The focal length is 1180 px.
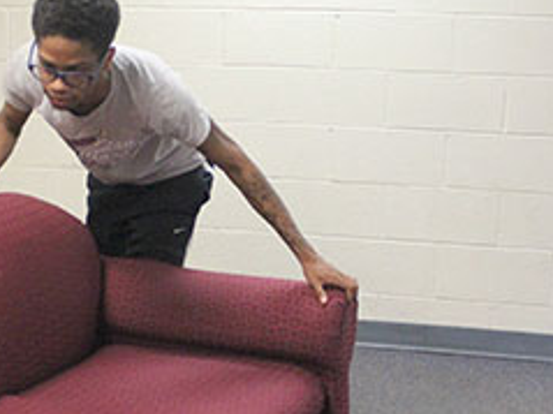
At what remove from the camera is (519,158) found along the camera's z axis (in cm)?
427

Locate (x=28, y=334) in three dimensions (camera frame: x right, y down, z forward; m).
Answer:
(-0.54, 0.28, 2.52)

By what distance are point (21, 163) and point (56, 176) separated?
6.0 inches

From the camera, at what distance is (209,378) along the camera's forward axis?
2.64 metres

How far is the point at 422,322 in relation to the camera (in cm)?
441

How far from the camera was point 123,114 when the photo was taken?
267 centimetres

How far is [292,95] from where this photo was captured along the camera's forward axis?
4313mm

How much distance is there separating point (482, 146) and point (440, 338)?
717 mm

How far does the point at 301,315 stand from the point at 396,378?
1.43 metres

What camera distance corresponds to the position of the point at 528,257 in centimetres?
432

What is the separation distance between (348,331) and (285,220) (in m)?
0.30

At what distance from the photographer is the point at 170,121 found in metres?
2.68

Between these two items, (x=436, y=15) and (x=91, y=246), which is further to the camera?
(x=436, y=15)

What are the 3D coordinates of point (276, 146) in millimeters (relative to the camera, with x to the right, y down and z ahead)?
(-3, -220, 4357)

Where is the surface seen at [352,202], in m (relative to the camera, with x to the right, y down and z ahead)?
(0.27, -0.02, 4.36)

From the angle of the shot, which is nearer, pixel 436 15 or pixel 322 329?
pixel 322 329

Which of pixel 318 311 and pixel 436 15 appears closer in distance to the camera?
pixel 318 311

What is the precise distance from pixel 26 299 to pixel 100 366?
273 millimetres

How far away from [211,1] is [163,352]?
1.83 metres

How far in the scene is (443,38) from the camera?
423 cm

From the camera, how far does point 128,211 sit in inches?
118
